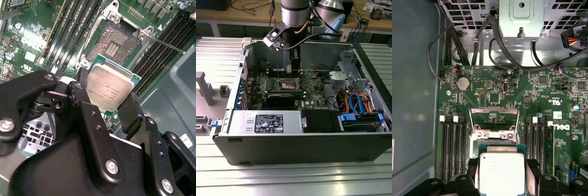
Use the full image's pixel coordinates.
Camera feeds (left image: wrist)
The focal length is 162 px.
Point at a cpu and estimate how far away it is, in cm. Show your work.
Location: (110, 83)
Edges: (88, 74), (127, 96)
Size in the image = √((127 - 88)² + (96 - 74)²) = 45 px
Real size ≈ 4.2 cm
Depth = focal length · real size / size in the image = 162 · 4.2 / 45 = 15.1 cm
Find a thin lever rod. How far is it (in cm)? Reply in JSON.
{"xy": [165, 43], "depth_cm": 21.2}
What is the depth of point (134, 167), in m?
0.079
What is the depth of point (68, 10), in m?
0.194
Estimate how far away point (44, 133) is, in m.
0.311
